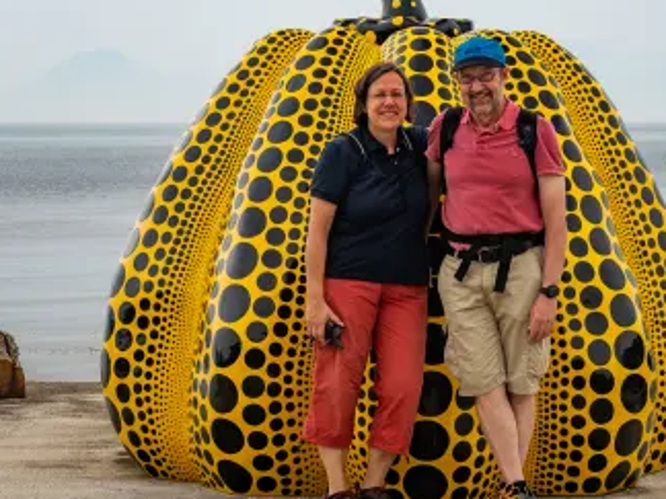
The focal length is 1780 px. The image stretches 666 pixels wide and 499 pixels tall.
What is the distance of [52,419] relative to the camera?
9.02 metres

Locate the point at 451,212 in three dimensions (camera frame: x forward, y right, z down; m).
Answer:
(6.26, 0.42, -0.13)

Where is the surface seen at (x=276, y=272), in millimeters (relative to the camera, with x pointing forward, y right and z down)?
(6858, -217, 86)

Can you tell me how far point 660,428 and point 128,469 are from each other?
226 cm

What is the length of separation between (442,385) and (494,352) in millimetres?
414

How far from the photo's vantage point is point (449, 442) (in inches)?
264

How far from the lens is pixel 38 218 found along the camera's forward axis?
36.0 metres

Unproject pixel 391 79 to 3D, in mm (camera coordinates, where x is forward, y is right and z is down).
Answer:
(6340, 209, -610)

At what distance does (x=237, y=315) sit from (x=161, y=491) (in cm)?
86

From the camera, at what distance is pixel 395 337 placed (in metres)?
6.43

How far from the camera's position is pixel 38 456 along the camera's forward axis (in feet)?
26.3

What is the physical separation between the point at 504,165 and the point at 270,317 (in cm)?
120

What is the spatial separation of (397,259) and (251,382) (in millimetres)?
822

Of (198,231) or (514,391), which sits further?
(198,231)

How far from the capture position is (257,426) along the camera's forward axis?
6.87m

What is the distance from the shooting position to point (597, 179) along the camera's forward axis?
7.15 metres

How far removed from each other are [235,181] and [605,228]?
5.17ft

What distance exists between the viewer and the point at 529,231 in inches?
243

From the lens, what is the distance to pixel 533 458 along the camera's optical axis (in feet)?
22.7
